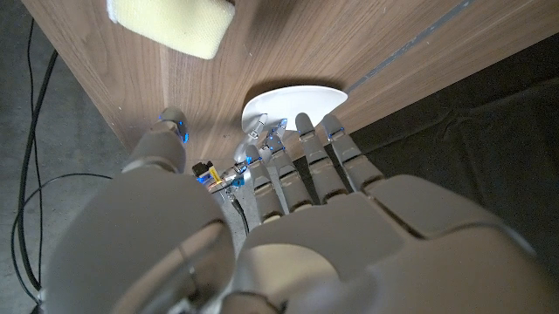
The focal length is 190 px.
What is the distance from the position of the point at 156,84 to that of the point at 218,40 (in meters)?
0.157

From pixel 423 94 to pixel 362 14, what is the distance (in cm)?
39.4

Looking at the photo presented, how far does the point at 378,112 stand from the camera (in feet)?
1.988

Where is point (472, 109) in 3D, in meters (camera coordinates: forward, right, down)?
(0.461, 0.468, -0.115)

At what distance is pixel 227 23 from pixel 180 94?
19.0 centimetres

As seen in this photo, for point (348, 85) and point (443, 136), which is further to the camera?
point (443, 136)

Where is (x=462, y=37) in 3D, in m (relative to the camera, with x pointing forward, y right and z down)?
(0.330, 0.318, -0.194)

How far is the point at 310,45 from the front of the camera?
0.296 m

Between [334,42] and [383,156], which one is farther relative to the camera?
[383,156]

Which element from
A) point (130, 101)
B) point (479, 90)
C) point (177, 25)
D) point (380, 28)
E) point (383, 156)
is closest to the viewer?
point (177, 25)

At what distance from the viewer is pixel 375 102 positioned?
531mm

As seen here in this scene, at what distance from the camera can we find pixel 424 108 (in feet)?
1.803

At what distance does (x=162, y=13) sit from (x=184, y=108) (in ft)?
0.756

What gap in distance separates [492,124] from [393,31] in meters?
0.350

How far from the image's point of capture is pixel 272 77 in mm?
357

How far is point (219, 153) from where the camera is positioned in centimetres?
77.7

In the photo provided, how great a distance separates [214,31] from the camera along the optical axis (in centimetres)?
23.3

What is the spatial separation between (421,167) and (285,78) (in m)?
0.478

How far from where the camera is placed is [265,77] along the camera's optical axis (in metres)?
0.354

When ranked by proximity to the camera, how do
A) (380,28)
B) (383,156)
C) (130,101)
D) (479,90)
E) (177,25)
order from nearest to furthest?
(177,25) → (380,28) → (130,101) → (479,90) → (383,156)

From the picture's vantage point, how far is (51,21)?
210 mm

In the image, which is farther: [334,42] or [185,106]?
[185,106]

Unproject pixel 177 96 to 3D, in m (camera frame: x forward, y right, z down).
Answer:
(0.372, -0.187, -0.116)
